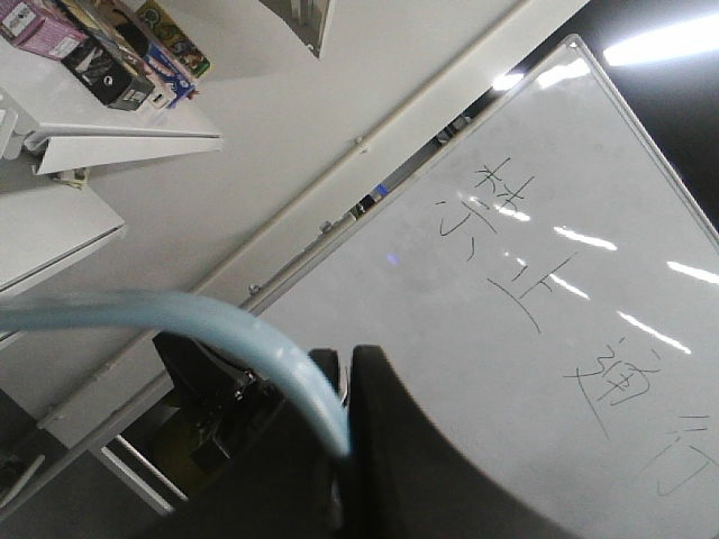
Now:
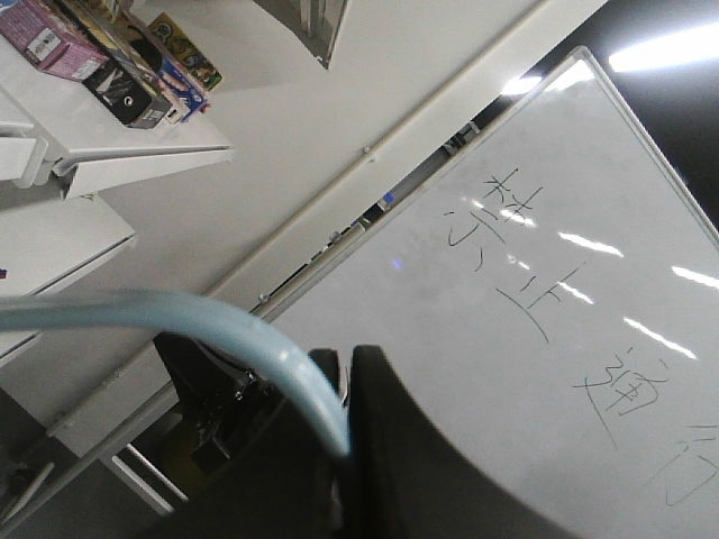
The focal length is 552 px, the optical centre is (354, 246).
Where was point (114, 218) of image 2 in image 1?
[102, 208]
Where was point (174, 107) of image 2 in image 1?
[159, 90]
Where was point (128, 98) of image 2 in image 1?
[108, 77]
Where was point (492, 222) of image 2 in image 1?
[484, 212]
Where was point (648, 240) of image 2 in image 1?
[640, 230]
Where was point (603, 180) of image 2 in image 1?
[595, 169]
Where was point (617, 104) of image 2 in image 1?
[609, 93]
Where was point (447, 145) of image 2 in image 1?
[439, 136]
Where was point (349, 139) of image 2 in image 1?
[341, 130]
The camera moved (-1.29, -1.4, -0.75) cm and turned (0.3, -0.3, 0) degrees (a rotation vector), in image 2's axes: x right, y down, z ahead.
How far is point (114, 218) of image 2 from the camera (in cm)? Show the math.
Match in image 1: (102, 208)
Lens distortion: small
Without the rotation = (102, 208) rotated by (-0.3, 0.3, 0) degrees = (106, 211)
Disparity in x = 106 − 114 = -8 px, too small to triangulate
Estimated depth ≈ 113.2 cm
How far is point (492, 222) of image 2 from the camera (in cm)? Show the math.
Match in image 1: (484, 212)
Lens distortion: small
Without the rotation = (484, 212) rotated by (-0.3, 0.3, 0) degrees = (487, 215)
Disparity in y = 215 − 222 = -7 px, too small to triangulate
Estimated depth ≈ 107.7 cm
